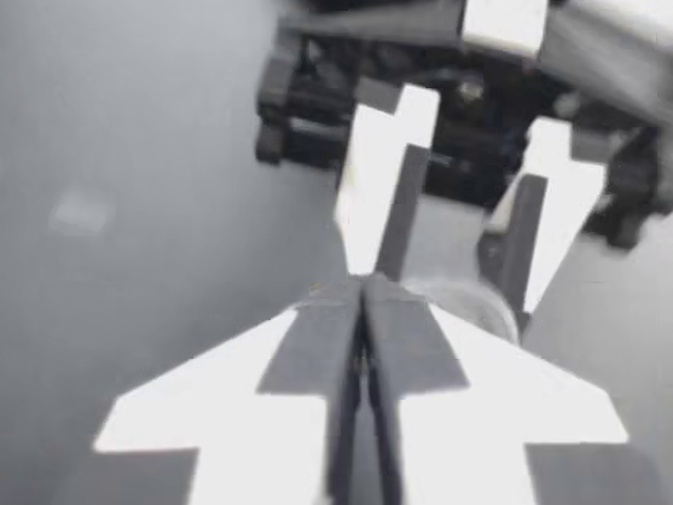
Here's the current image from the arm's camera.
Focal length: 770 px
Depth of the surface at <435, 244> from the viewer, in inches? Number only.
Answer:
16.1
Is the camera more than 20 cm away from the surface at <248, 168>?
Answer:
Yep.
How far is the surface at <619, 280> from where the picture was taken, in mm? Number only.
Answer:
441
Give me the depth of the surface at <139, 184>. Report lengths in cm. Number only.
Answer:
37.3
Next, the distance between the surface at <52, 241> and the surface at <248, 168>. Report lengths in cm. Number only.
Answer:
10.9
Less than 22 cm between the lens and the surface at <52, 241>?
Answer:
Nope.
